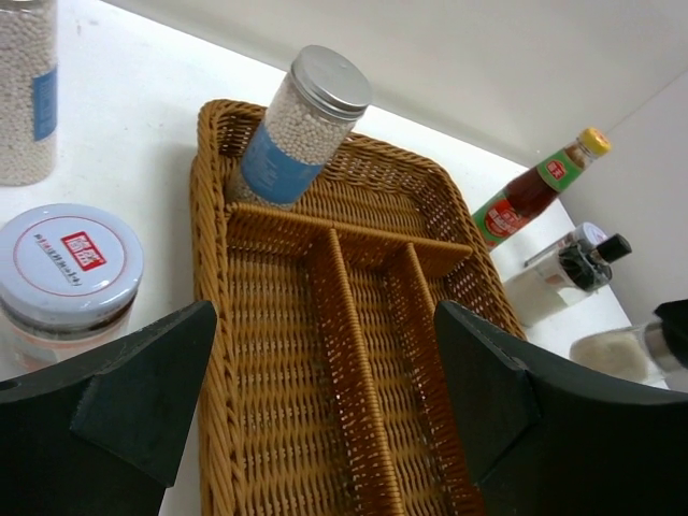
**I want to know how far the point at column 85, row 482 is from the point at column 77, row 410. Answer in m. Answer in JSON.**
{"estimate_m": 0.014}

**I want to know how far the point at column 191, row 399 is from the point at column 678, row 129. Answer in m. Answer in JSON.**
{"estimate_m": 0.890}

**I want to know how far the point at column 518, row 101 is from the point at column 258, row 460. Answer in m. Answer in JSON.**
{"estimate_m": 0.691}

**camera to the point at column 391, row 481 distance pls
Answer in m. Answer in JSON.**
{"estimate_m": 0.251}

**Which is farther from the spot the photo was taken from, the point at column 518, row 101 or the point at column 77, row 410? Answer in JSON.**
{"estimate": "point at column 518, row 101"}

